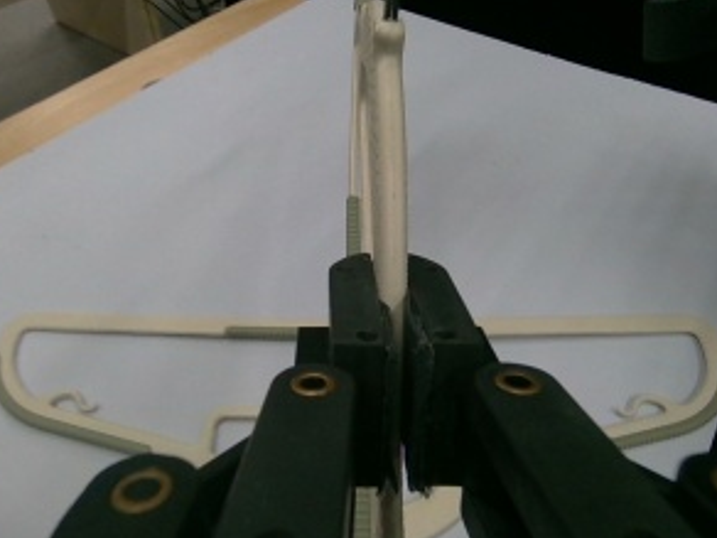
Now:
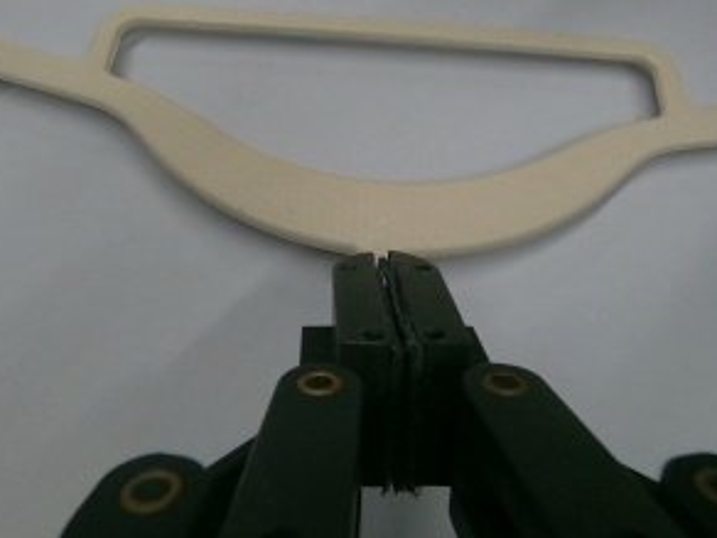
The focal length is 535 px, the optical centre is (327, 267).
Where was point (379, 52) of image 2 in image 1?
hidden
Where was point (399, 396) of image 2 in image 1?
on the gripper
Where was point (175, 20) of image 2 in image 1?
[243, 413]
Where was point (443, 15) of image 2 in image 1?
hidden
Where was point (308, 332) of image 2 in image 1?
on the gripper
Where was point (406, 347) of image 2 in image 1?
on the gripper
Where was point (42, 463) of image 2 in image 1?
out of view
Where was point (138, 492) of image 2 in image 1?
on the gripper
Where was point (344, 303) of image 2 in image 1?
on the gripper
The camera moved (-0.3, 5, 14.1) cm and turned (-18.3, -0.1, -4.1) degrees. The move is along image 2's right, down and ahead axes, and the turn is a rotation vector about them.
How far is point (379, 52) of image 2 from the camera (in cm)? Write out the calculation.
In image 1: hidden, so can't triangulate
Depth by eye ≈ 14.7 cm
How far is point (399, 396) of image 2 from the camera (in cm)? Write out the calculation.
In image 1: it moves with the camera, so can't triangulate
Depth by eye ≈ 7.7 cm
